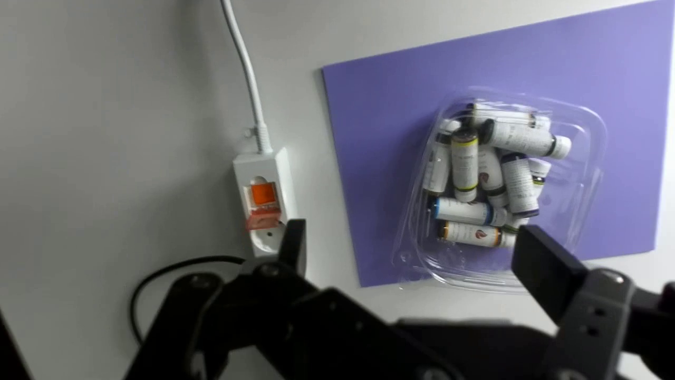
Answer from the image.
Is the white power strip at (263, 169) in excess of 20 centimeters from the lens? (Y/N)
Answer:
Y
Need the farther of point (433, 327) and the purple mat at (380, 105) from the camera.
Answer:
The purple mat at (380, 105), by depth.
So how far away from us is point (527, 76) in this picture?
Answer:
The camera is 37.9 centimeters from point (527, 76).
How far is point (421, 138) from me, looking through this camera?
Answer:
I'd estimate 40.5 centimeters.
Range to point (402, 98)?
Answer:
Around 39.4 centimeters.
I need to know which of point (23, 256) and point (259, 133) is farther from the camera.
Answer:
I think point (23, 256).
What is the distance between the camera and point (7, 291)?
Answer:
That's 51.8 centimeters.
Please give distance of the purple mat at (380, 105) from the white power strip at (263, 169).
Answer:
Looks like 13.6 centimeters.
